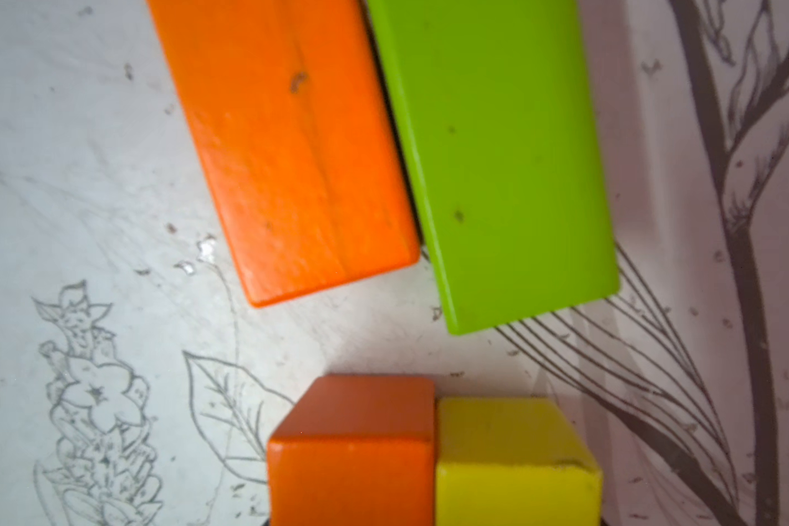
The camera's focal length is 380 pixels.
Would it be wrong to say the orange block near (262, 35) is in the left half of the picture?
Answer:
No
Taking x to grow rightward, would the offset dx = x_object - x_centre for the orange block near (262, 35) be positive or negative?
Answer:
Negative
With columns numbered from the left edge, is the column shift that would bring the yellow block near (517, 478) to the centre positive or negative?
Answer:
Negative
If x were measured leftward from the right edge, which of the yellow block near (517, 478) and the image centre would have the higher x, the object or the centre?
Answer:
The centre
